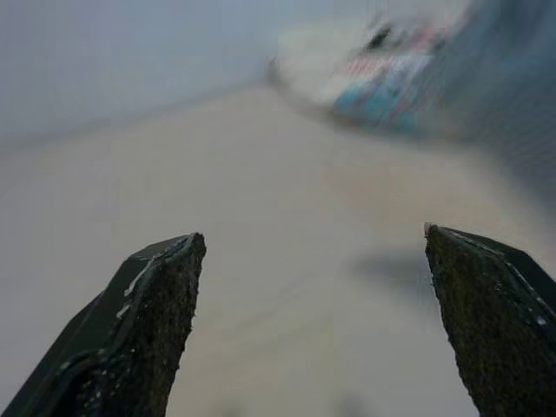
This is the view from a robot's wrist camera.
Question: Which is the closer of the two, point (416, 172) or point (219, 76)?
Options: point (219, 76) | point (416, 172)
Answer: point (416, 172)

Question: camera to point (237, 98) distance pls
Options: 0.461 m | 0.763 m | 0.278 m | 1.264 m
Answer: 0.763 m

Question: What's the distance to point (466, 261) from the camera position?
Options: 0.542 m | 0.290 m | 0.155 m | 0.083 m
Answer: 0.083 m

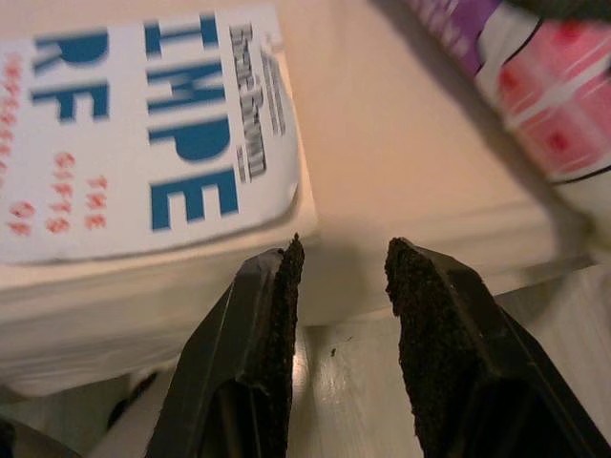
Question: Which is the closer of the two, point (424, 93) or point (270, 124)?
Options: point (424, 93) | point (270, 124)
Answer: point (270, 124)

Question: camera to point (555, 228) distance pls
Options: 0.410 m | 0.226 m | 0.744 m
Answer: 0.226 m

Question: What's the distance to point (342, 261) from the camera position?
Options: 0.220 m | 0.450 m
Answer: 0.220 m

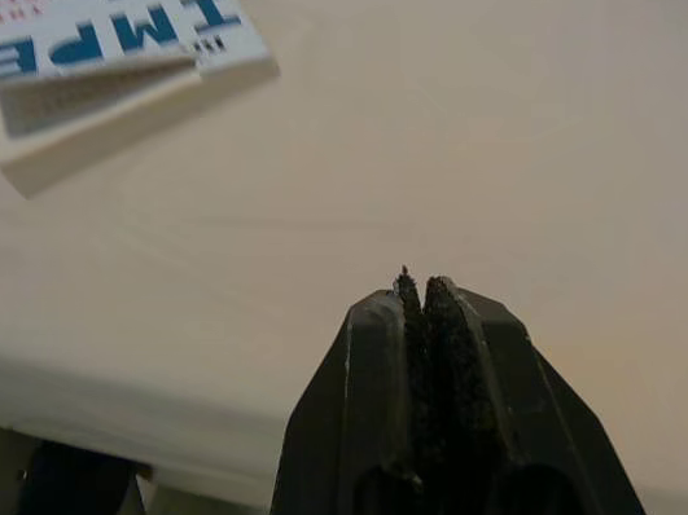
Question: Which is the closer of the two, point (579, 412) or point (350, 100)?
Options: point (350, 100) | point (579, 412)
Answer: point (579, 412)

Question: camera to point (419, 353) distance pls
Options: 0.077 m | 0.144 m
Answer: 0.077 m

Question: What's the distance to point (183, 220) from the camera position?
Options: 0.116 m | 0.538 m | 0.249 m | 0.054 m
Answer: 0.249 m

